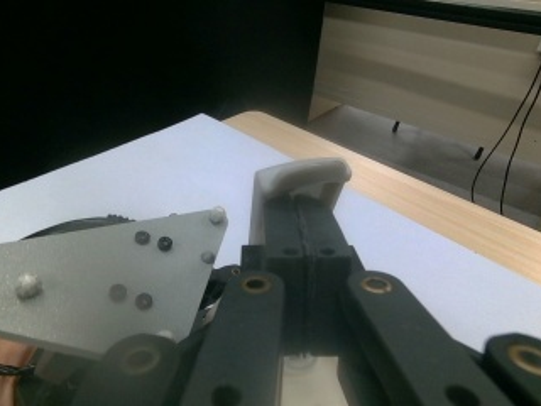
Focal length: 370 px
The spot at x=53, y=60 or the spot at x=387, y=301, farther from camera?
spot at x=53, y=60
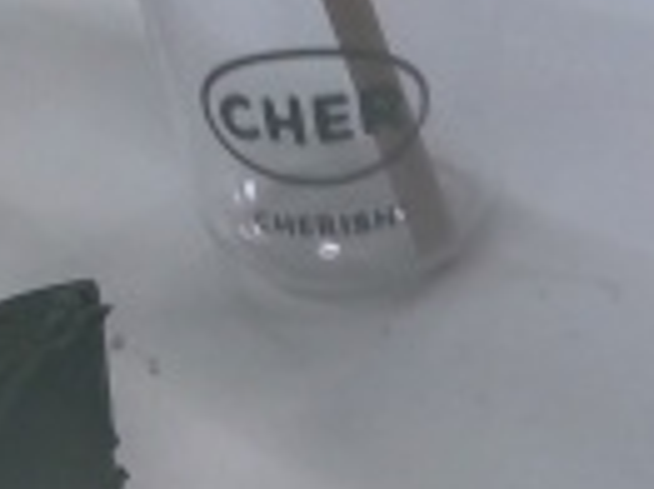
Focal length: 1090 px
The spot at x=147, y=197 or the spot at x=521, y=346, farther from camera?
spot at x=147, y=197
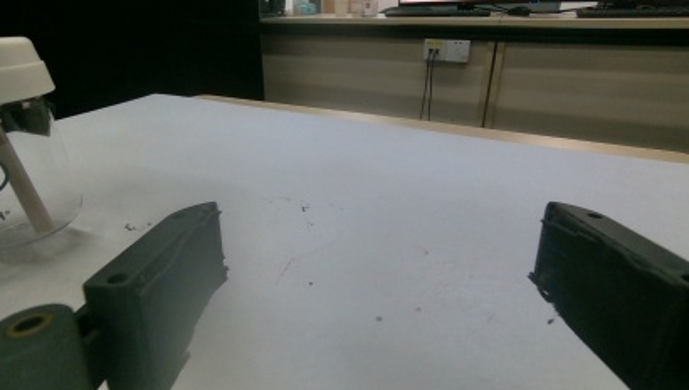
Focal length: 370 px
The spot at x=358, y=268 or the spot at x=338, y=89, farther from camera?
spot at x=338, y=89
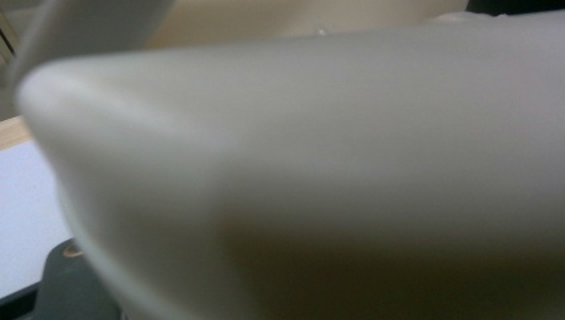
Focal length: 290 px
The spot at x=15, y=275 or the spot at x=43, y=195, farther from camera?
spot at x=43, y=195
